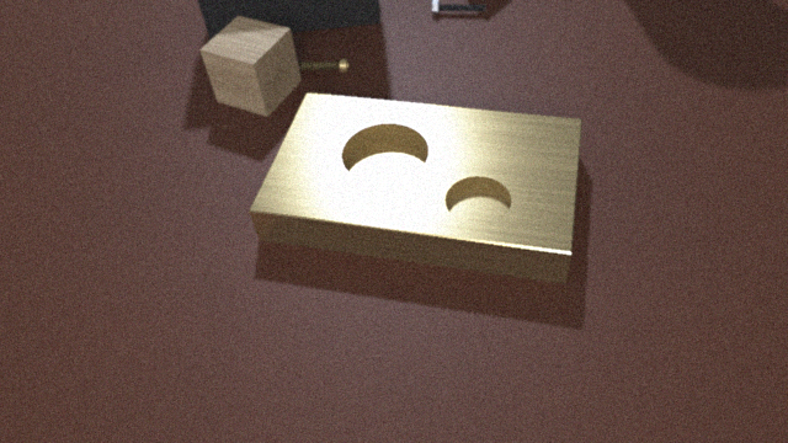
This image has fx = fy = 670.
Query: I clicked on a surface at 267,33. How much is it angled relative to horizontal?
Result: 0°.
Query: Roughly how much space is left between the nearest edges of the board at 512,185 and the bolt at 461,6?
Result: 8.8 cm.
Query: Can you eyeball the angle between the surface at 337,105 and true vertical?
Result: 90°.
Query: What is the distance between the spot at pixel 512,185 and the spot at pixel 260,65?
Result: 11.9 cm.
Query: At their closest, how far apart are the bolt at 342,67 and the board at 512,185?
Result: 3.4 cm.
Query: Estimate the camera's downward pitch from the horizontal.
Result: 49°.
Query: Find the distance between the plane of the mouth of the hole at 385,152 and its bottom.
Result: 0.8 cm.
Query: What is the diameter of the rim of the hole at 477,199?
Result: 2.3 cm.
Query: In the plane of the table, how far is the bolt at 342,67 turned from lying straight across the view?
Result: 4°.
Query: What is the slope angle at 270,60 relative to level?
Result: 90°.
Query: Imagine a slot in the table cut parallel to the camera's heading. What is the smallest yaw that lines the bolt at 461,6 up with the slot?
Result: 77°.
